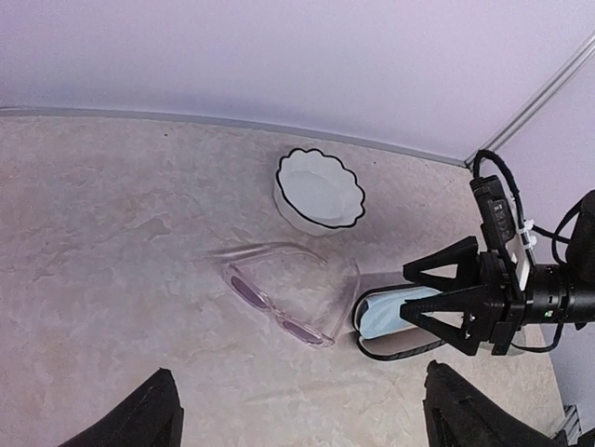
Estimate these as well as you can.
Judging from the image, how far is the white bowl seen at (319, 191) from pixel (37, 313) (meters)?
0.418 m
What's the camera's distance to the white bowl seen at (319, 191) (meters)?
0.505 m
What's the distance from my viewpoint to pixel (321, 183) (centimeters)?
51.4 cm
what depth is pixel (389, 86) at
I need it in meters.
0.559 m
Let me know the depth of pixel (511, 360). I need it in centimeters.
50.7 cm
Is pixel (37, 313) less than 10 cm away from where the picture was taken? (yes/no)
no
